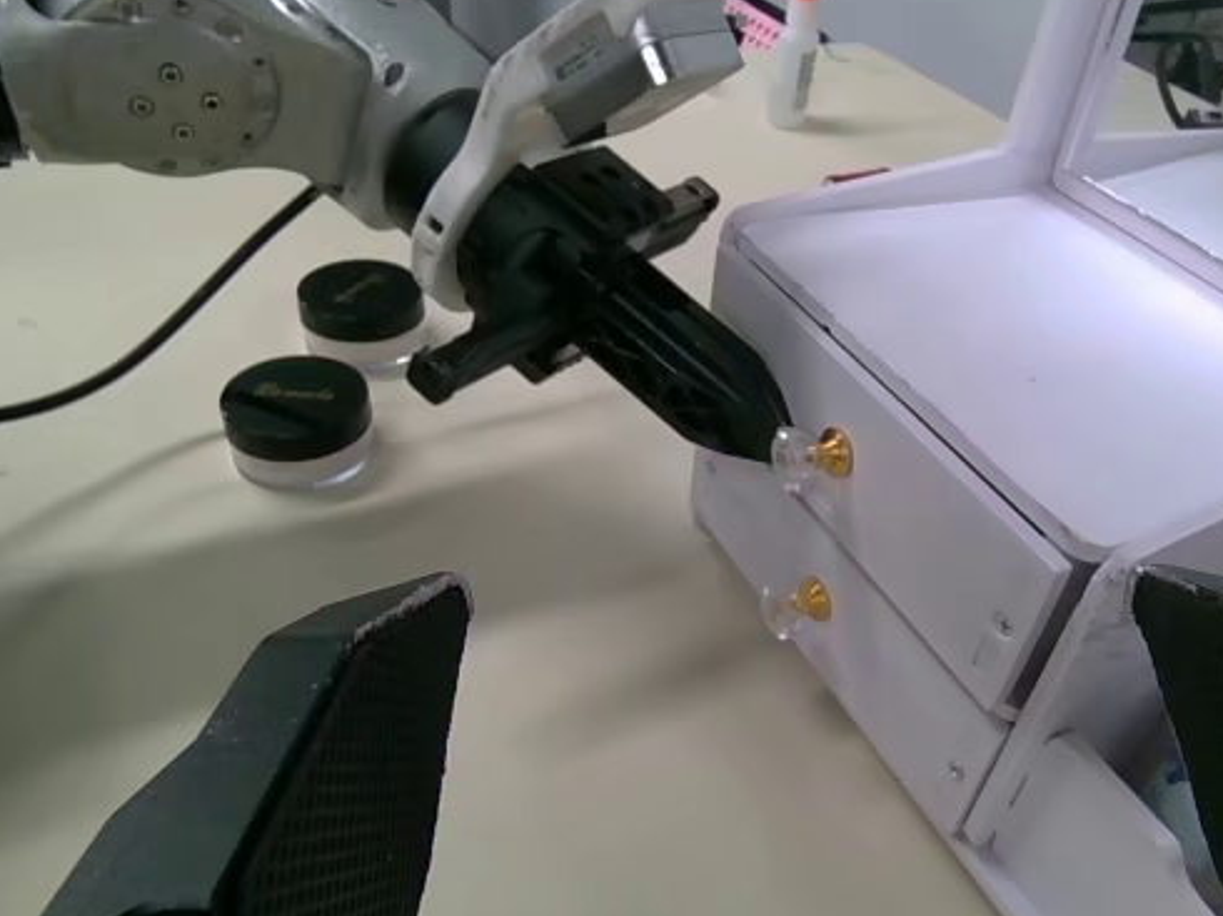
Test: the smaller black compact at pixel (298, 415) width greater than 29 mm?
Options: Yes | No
Yes
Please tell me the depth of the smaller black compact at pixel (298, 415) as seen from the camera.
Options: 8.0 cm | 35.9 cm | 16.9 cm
35.9 cm
